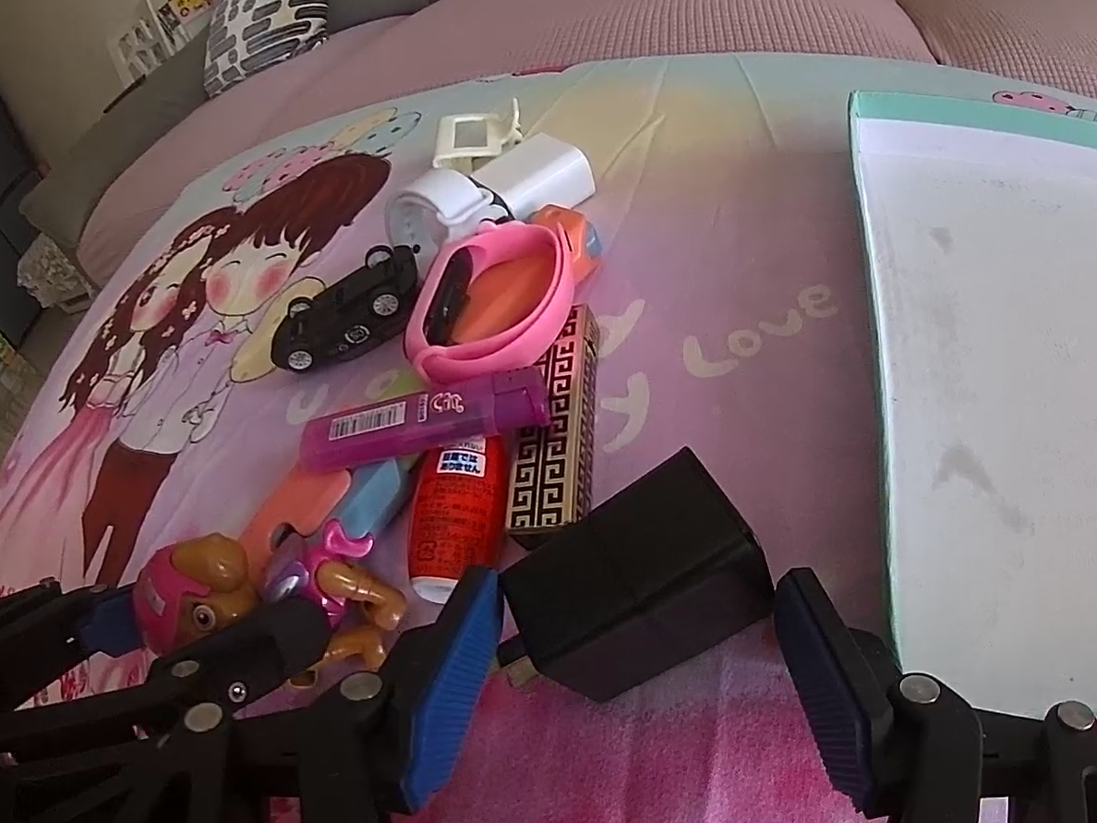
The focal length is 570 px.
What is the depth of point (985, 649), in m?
0.11
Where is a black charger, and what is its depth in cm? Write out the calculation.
Location: (636, 594)
Endpoints: (531, 660), (745, 520)
Span in pixels = √((745 - 531)² + (660 - 520)²) = 256 px
True span ≈ 5.0 cm
Distance from the camera = focal length × true span / span in pixels = 570 × 5.0 / 256 = 11.1 cm
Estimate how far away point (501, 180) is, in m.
0.22
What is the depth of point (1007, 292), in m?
0.16
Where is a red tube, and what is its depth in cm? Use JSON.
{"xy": [456, 506], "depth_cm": 15.2}
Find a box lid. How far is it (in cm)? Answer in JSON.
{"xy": [1084, 368], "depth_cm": 14.2}
